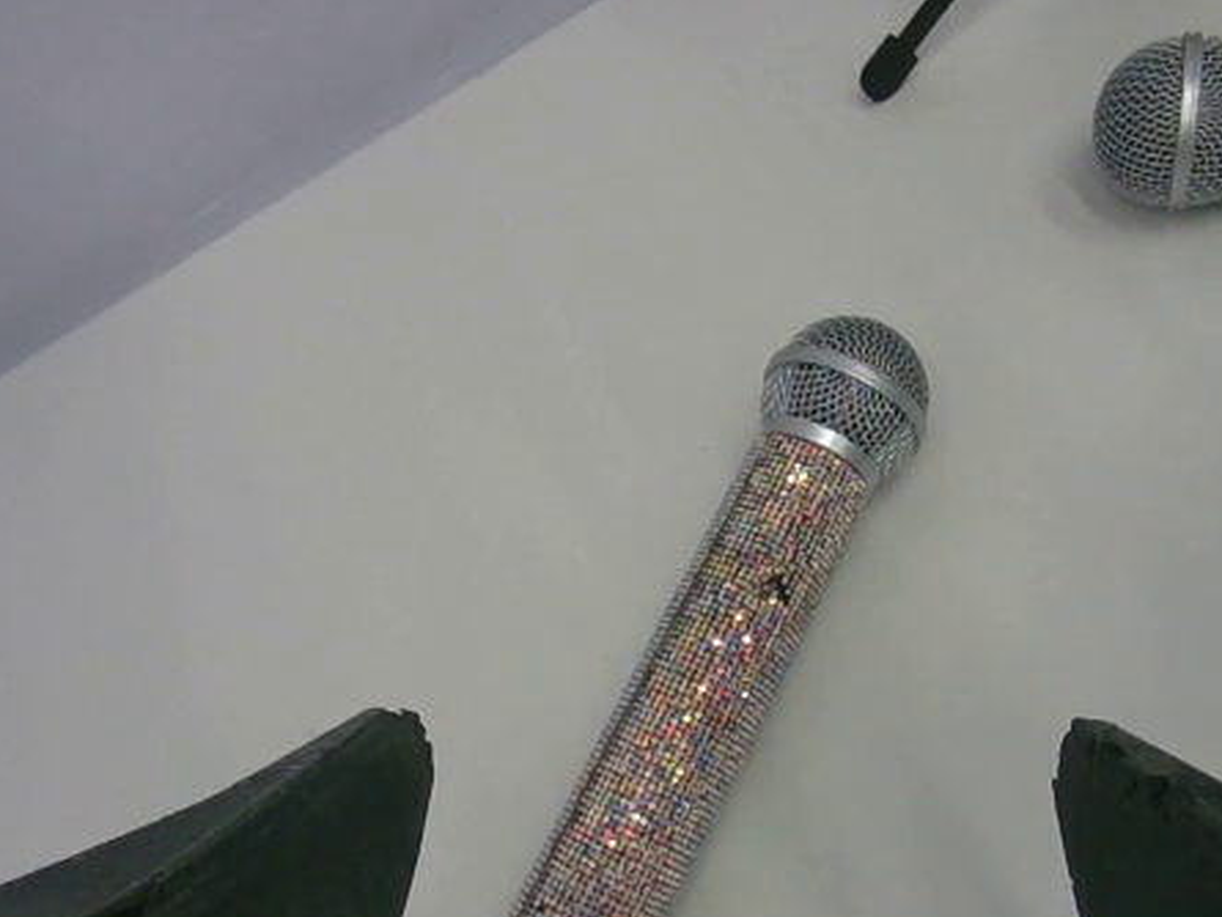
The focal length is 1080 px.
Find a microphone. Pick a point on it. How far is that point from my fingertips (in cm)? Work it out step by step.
Where the fingertips would meet: at (741, 744), depth ≈ 14.9 cm
Microphone: at (847, 393), depth ≈ 30.0 cm
Forward = object depth - fingertip depth = 30.0 - 14.9 = 15.1 cm
Right of the fingertips ≈ 2.6 cm
Down from the fingertips ≈ -7.9 cm
Straight-line distance = √(forward² + right² + down²) = √(15.1² + 2.6² + (-7.9)²) = 17.2 cm
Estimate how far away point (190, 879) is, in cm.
8.8
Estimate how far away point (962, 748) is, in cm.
29.9
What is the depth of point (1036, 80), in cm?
39.0
